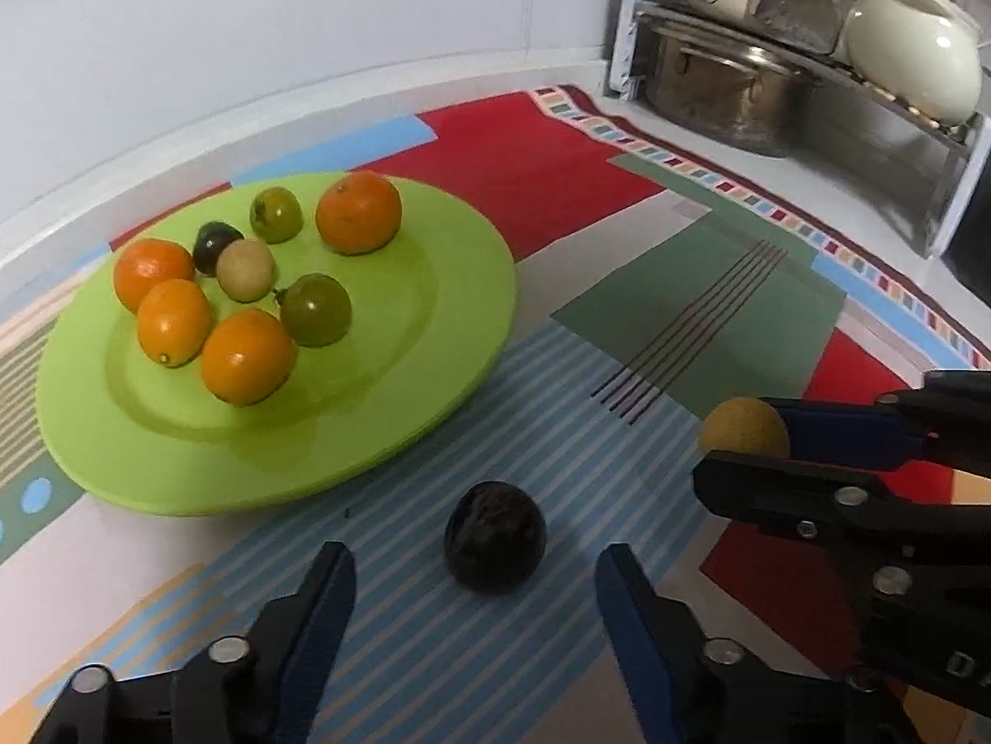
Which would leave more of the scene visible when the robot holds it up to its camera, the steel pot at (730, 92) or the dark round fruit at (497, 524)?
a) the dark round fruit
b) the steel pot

a

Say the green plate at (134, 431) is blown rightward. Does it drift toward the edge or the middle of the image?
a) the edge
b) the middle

b

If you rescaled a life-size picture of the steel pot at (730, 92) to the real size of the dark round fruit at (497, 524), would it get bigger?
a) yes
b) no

b

